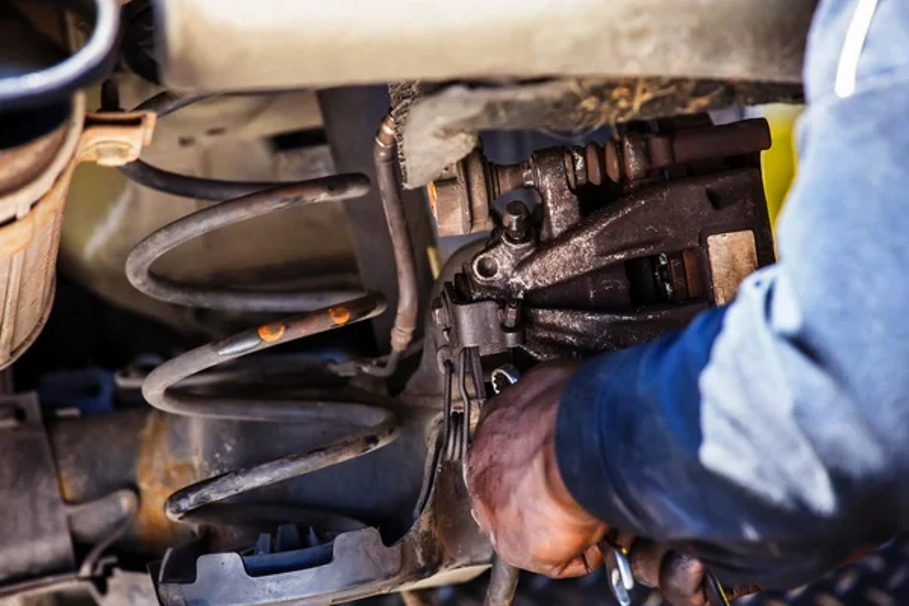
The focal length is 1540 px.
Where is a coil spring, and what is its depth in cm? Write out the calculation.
Location: (258, 337)
Edge pixels: (182, 97), (294, 476)
Size in pixels = sqrt((294 - 182)^2 + (476 - 97)^2) = 395 px
Actual size: about 21.0 cm
Depth = focal length * actual size / size in pixels = 1540 * 21.0 / 395 = 81.9 cm
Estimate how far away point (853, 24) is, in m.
0.565
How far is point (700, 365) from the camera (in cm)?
60.0
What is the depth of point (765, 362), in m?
0.573
